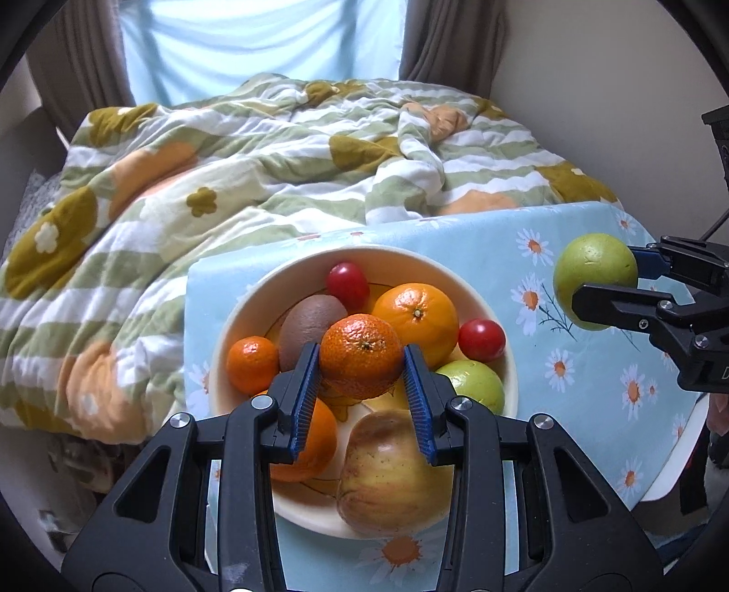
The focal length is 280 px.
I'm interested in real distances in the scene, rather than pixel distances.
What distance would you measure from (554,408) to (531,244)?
7.08 inches

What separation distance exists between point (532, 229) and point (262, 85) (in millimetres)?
1008

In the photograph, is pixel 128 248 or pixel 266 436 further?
pixel 128 248

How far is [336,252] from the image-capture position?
0.21m

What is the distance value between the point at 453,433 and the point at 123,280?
1.920ft

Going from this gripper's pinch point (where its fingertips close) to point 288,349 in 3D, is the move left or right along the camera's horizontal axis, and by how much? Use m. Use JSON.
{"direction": "left", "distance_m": 0.044}

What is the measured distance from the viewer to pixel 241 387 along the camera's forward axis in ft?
0.49

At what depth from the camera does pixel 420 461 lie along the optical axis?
0.10 meters

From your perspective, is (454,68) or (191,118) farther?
(454,68)

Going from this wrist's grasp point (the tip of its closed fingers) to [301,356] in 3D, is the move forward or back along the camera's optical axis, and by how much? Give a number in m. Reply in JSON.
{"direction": "back", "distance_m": 0.026}

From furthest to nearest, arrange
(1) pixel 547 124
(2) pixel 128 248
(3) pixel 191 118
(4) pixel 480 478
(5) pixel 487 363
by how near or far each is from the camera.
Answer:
(1) pixel 547 124 > (3) pixel 191 118 > (2) pixel 128 248 > (5) pixel 487 363 > (4) pixel 480 478

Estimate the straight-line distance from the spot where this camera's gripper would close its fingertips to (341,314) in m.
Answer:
0.05

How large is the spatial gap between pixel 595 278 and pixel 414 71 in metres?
1.40

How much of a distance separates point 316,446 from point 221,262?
0.19 m

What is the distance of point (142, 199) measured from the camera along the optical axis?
1.488ft

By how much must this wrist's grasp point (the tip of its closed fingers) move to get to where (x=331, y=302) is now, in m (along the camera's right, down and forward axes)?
(-0.020, -0.019, 0.052)

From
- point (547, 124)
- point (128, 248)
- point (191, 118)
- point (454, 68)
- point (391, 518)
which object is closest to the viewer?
point (391, 518)

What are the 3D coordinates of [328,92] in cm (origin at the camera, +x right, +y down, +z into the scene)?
(-12.0, -65.3, 82.8)

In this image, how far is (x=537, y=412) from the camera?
7.11 inches

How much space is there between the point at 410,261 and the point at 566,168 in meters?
0.72

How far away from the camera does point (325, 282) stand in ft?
0.66

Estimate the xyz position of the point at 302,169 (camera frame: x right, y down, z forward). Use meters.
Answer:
(-0.129, -0.237, 0.567)

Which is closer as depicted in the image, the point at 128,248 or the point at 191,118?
the point at 128,248

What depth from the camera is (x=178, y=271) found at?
43.9cm

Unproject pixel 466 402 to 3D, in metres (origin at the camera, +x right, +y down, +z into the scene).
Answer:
(0.032, 0.038, 0.077)

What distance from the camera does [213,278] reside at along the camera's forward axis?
0.749 ft

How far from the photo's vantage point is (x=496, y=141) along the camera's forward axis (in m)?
0.75
